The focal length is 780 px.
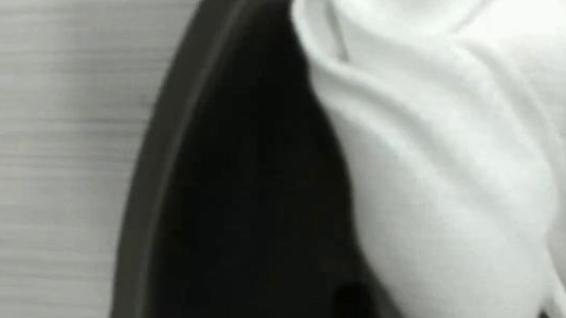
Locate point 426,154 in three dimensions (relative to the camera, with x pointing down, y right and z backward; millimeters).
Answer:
(-1, 24, -131)

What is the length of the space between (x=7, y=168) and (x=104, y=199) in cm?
3.0

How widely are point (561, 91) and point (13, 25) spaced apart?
0.467ft

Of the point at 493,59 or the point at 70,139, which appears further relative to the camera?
the point at 70,139

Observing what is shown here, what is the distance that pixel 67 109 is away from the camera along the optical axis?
0.216 meters

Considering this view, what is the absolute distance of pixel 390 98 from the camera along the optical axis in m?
0.132

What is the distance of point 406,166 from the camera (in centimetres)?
13.0

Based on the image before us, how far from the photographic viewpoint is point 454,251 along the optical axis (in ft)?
0.424

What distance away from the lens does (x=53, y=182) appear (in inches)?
8.85

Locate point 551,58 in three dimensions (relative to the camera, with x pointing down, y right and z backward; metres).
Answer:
(-0.018, 0.049, -0.144)

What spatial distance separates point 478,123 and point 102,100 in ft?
0.375

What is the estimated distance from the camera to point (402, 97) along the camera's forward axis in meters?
0.132

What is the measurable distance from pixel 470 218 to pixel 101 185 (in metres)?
0.123

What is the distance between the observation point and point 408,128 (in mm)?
132

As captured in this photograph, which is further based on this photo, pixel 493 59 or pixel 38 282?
pixel 38 282

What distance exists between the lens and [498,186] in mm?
132

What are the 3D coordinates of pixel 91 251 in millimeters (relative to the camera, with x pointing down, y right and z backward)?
(28, -57, -229)

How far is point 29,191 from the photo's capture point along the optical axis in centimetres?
22.8

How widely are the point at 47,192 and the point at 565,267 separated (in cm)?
14.5
